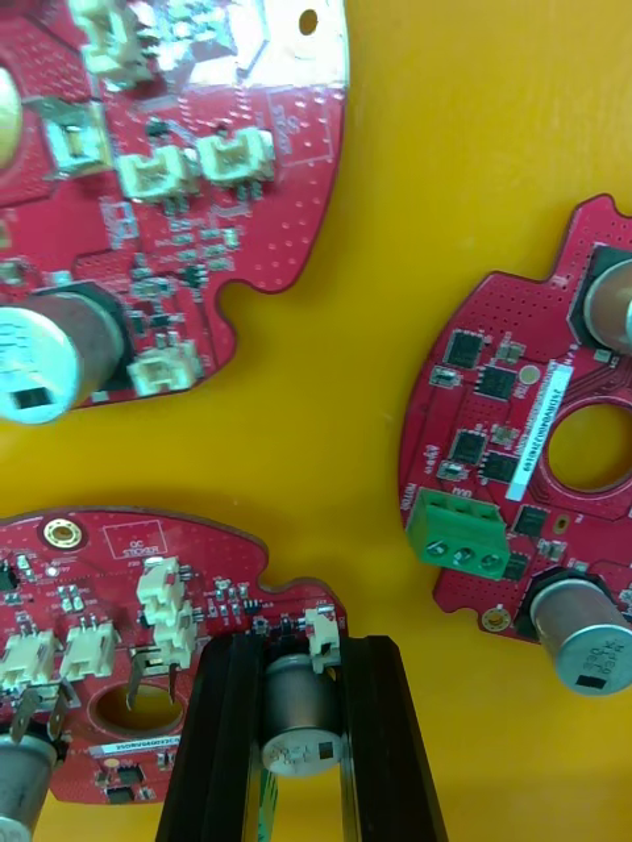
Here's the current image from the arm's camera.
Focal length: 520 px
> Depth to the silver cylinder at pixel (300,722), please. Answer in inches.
3.4 inches
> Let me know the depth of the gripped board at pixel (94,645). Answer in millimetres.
96 millimetres
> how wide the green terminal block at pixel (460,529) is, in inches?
0.7 inches
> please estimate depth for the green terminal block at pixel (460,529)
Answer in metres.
0.093 metres
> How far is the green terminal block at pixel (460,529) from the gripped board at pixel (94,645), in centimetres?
7.1 centimetres
